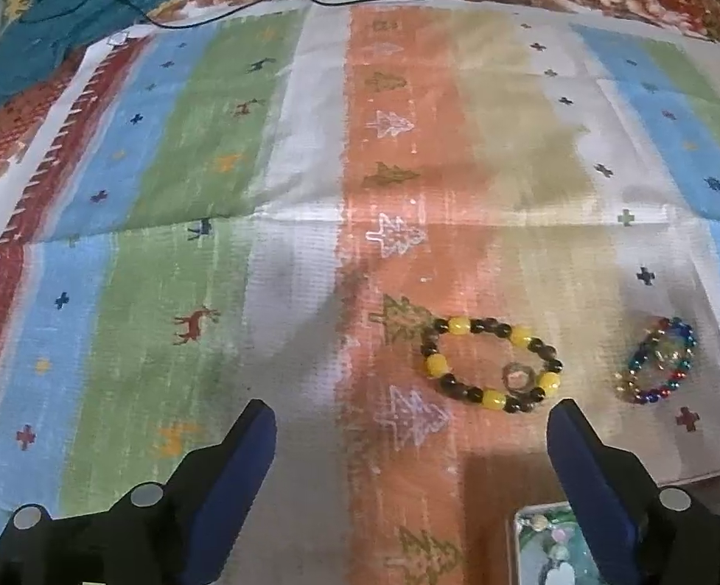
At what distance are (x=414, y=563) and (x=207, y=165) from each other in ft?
1.143

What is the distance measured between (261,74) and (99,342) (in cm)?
33.0

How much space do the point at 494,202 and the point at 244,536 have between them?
0.964 ft

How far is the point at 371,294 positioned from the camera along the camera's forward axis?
0.302 metres

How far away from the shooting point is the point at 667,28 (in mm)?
555

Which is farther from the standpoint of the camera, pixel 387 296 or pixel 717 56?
pixel 717 56

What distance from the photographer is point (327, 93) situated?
1.397ft

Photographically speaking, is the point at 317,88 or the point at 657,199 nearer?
the point at 657,199

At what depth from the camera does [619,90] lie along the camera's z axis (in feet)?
1.417

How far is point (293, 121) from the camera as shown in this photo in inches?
15.90

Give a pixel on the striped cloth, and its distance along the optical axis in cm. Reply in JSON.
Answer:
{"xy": [181, 220], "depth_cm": 34.4}

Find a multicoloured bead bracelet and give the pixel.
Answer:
[660, 360]

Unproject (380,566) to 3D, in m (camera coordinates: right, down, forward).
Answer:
(0.007, 0.143, 0.206)

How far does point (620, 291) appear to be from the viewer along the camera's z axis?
294 millimetres

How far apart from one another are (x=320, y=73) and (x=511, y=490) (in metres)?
0.430

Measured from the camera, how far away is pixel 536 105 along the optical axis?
16.18 inches

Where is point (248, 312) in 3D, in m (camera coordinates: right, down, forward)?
(-0.075, 0.013, 0.297)

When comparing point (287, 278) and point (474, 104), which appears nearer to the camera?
point (287, 278)

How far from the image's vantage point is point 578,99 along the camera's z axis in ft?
1.370
